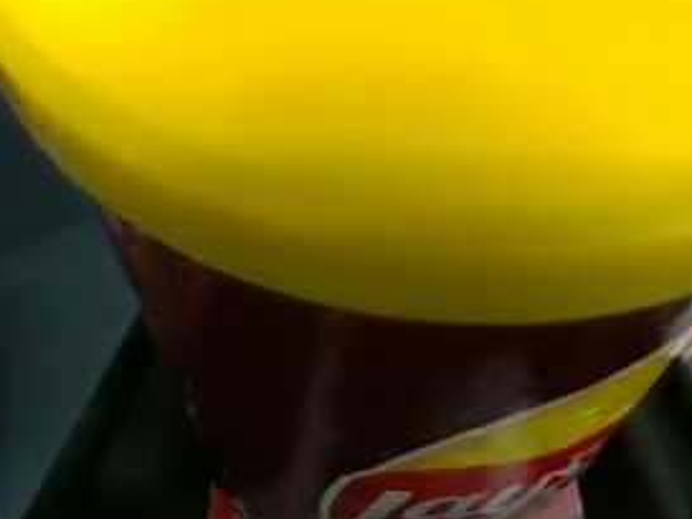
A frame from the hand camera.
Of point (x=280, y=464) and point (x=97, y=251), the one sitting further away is point (x=97, y=251).
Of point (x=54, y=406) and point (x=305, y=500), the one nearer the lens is point (x=305, y=500).
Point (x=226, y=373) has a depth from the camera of 6.4 centimeters.
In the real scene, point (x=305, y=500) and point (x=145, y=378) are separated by 2.6 centimeters, point to point.
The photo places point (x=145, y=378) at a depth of 9.3 centimeters.
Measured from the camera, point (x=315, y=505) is 7.8 centimeters away.
